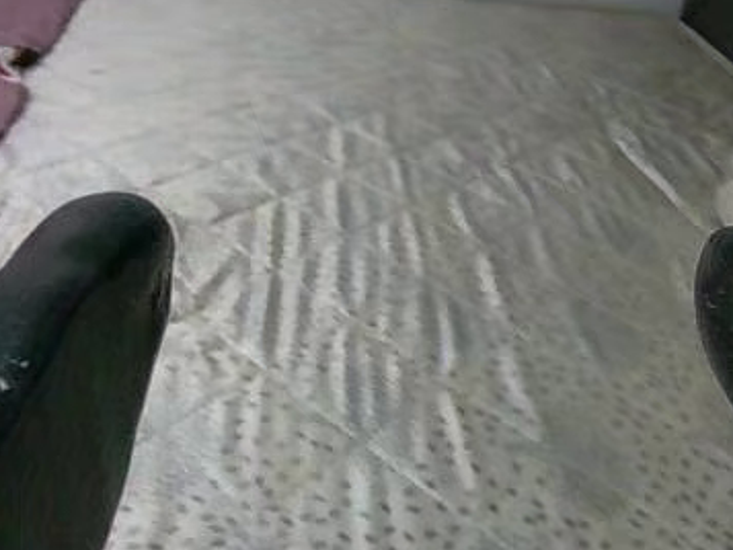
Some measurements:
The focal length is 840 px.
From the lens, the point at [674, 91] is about 1291 millimeters away.
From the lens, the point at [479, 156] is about 1023 millimeters away.
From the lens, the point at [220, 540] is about 548 millimeters away.
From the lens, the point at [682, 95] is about 1280 millimeters away.
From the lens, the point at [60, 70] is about 1077 millimeters away.
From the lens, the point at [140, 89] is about 1059 millimeters away.
